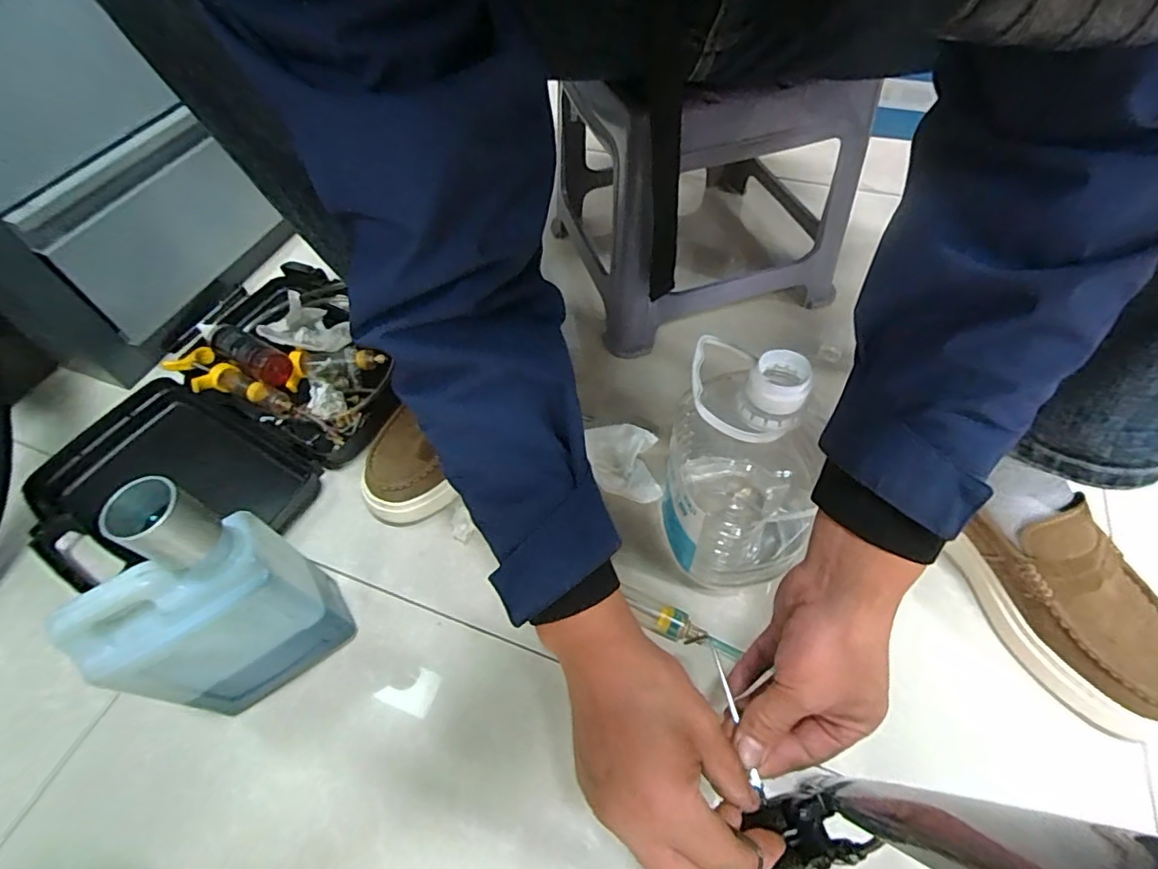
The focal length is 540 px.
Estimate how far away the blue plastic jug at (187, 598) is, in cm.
38.8
